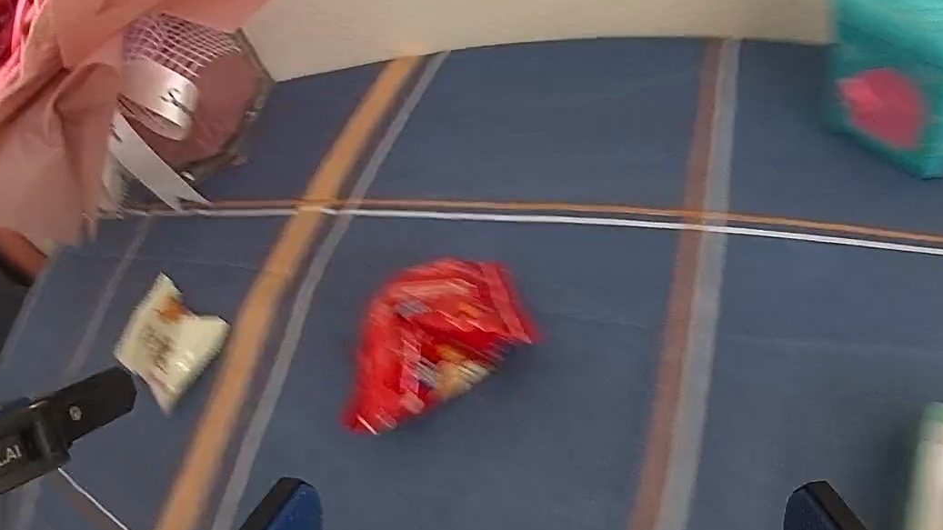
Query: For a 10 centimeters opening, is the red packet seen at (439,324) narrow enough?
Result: Yes
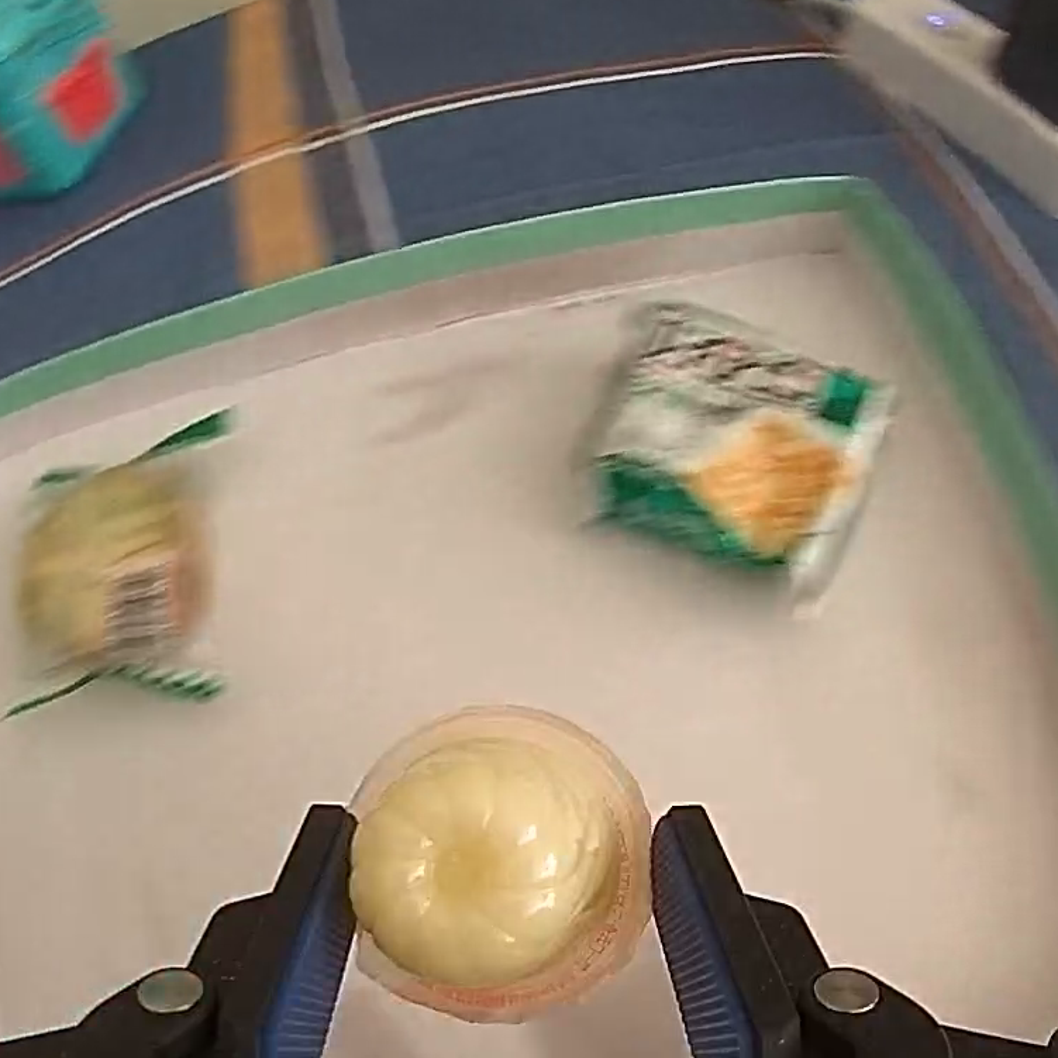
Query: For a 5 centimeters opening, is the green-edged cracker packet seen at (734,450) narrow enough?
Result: No
